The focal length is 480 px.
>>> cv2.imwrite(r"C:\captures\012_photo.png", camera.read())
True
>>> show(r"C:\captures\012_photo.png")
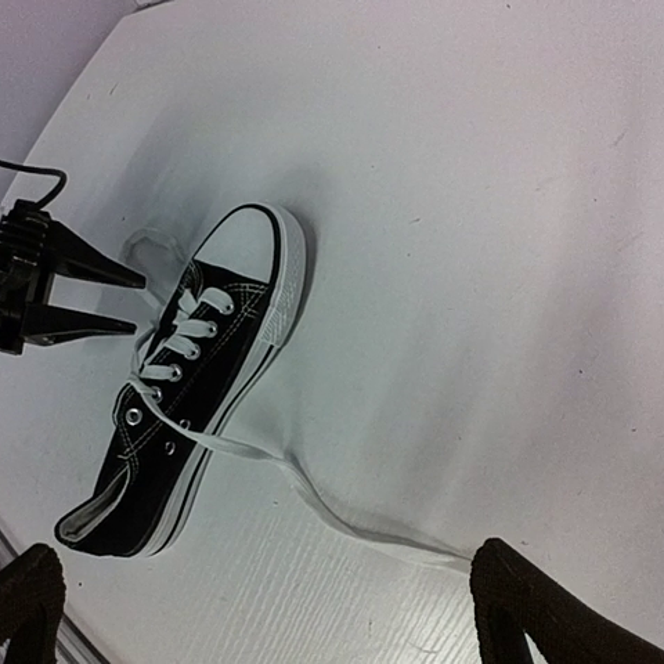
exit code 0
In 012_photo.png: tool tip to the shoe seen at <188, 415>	187 millimetres
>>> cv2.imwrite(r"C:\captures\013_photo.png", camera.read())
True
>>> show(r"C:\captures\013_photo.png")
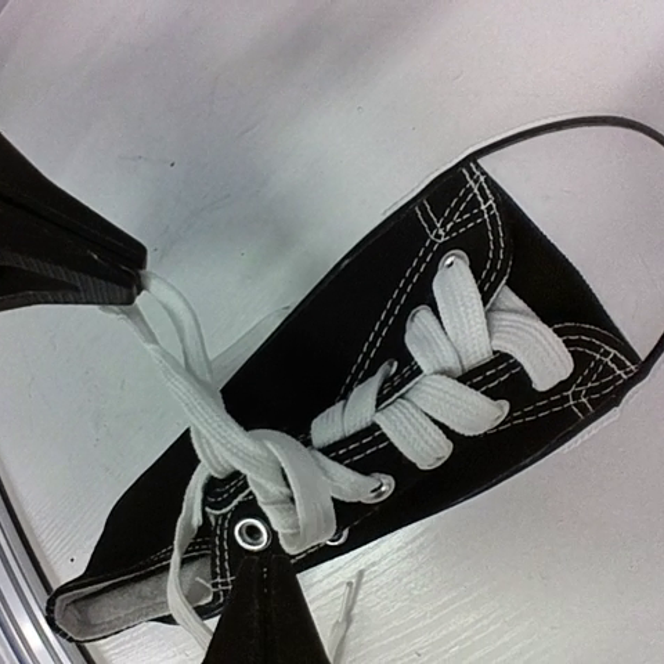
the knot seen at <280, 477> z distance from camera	106 millimetres
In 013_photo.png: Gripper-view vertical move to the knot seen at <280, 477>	up
